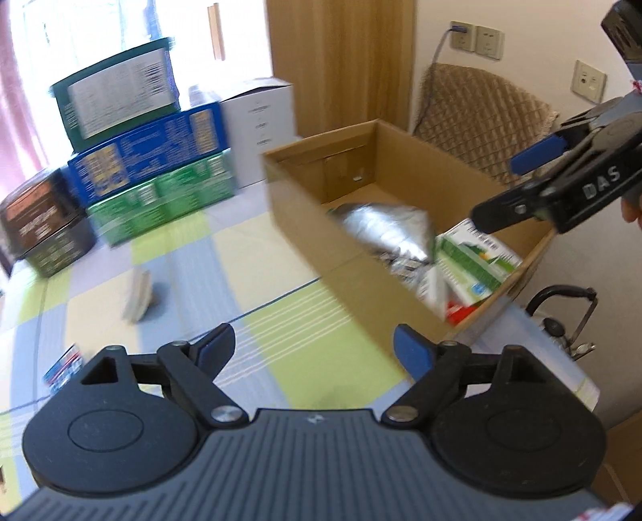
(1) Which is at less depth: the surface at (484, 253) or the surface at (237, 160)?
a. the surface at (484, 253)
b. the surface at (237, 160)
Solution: a
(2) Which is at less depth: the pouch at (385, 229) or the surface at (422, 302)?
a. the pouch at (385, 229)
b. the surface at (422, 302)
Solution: b
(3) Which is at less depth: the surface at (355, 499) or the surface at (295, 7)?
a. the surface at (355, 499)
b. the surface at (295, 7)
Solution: a
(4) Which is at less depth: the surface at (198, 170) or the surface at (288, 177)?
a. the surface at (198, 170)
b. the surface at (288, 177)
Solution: b
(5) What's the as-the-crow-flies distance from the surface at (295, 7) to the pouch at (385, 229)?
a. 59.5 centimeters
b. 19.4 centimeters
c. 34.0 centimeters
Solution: a
